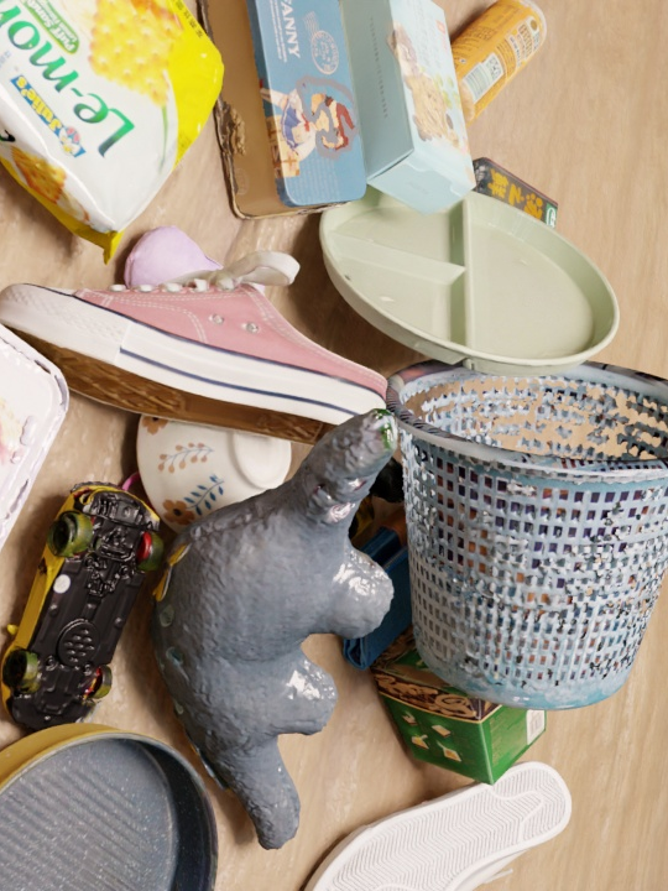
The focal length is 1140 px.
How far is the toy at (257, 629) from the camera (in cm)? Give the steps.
Edges: (376, 409), (220, 785)
Real size ≈ 25.3 cm
Size in pixels = sqrt((376 - 220)^2 + (785 - 409)^2) = 407 px
Depth = focal length * real size / size in pixels = 1140 * 25.3 / 407 = 70.9 cm
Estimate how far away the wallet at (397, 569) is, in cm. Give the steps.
Edges: (397, 509), (376, 659)
Real size ≈ 11.7 cm
Size in pixels = sqrt((397 - 376)^2 + (659 - 509)^2) = 151 px
Depth = focal length * real size / size in pixels = 1140 * 11.7 / 151 = 88.3 cm
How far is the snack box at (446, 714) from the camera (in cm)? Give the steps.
Edges: (371, 665), (518, 758)
Real size ≈ 13.6 cm
Size in pixels = sqrt((518 - 371)^2 + (758 - 665)^2) = 174 px
Depth = focal length * real size / size in pixels = 1140 * 13.6 / 174 = 89.1 cm
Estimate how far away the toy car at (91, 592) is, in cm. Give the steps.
Edges: (126, 487), (28, 732)
Real size ≈ 15.8 cm
Size in pixels = sqrt((126 - 28)^2 + (732 - 487)^2) = 264 px
Depth = focal length * real size / size in pixels = 1140 * 15.8 / 264 = 68.2 cm
